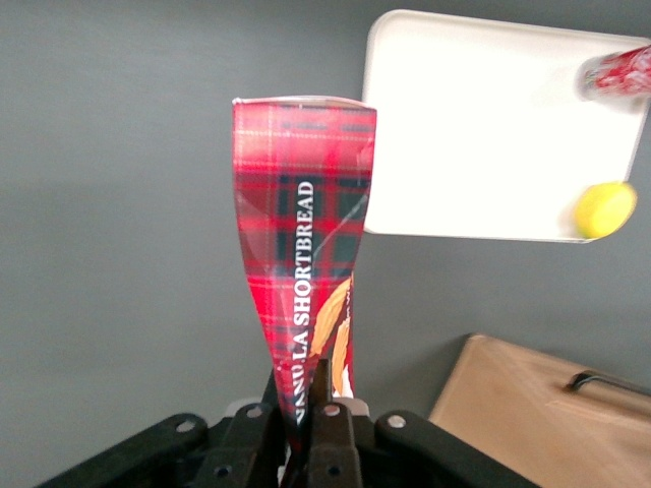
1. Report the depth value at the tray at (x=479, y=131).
Approximately 507 millimetres
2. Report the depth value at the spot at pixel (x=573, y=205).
Approximately 555 millimetres
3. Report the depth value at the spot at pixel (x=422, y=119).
Approximately 494 millimetres
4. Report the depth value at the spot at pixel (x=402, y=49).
Approximately 467 millimetres
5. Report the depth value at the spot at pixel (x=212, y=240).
Approximately 508 millimetres
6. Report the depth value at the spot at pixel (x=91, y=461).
Approximately 95 millimetres
